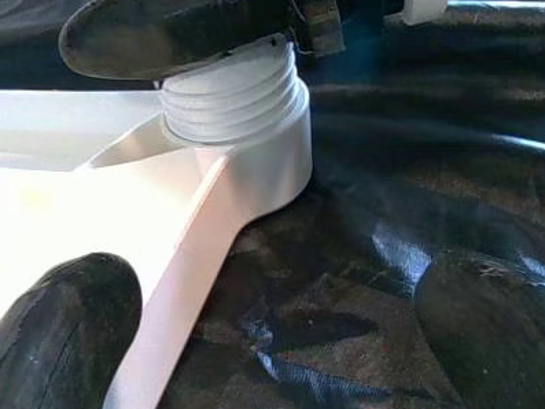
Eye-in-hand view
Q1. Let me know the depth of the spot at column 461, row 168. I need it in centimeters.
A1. 21 centimeters.

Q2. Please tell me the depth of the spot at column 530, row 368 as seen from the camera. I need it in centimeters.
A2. 7 centimeters.

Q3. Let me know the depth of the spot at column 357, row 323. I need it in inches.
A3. 6 inches.

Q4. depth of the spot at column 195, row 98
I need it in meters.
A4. 0.17 meters.

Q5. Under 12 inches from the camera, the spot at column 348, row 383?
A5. Yes.

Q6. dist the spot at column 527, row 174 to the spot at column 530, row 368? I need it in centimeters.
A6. 14 centimeters.

